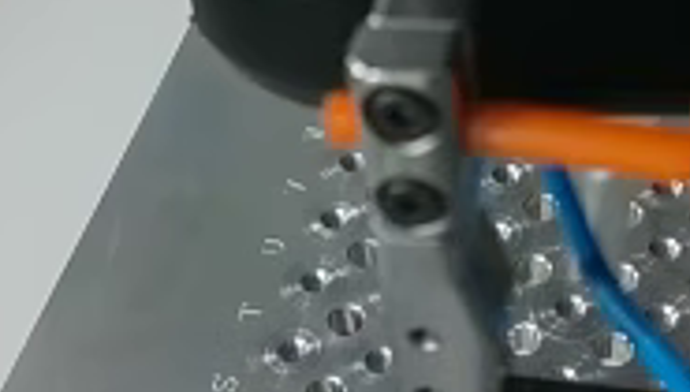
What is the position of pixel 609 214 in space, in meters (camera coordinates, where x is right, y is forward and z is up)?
(0.063, 0.268, -0.004)

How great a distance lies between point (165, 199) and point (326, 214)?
0.142ft

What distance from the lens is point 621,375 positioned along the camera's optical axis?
0.237 metres

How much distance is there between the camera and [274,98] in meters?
0.312

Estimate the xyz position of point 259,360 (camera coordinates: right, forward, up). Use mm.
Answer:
(-19, 254, -37)

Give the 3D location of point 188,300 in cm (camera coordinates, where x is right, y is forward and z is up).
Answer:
(-3.7, 26.9, -2.5)

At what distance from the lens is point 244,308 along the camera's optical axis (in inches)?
10.41

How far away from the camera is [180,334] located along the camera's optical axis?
0.262 meters

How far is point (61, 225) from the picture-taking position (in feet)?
4.222

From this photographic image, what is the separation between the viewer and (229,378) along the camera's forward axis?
25.1 centimetres

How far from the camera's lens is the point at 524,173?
27.7cm

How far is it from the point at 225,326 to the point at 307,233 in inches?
1.23

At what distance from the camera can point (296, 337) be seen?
0.256 metres

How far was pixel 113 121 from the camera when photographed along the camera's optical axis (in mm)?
1390

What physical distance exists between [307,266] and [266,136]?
0.048 m

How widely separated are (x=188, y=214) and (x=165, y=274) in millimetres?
19
